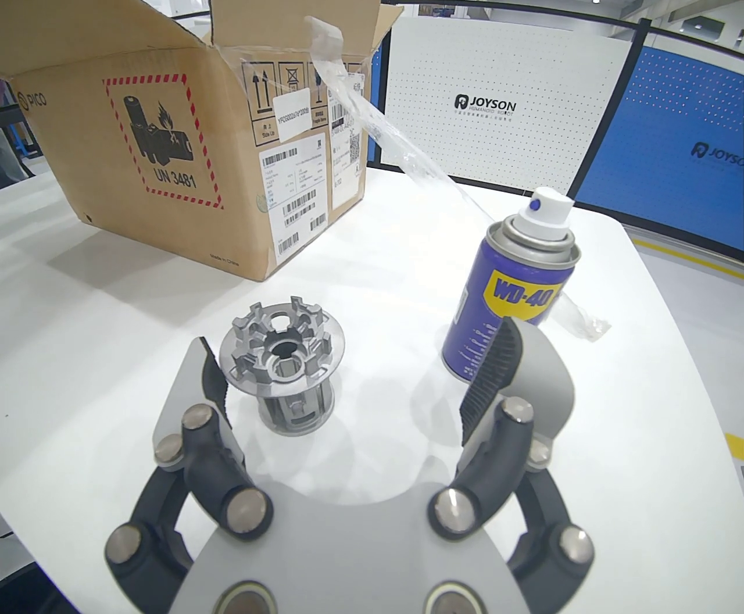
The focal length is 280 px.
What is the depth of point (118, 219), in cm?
28.4
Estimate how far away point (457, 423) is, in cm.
16.2
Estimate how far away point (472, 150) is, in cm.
203.4
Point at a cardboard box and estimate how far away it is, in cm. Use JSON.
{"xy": [161, 143], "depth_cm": 19.6}
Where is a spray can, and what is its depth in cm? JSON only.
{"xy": [528, 254], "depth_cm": 11.9}
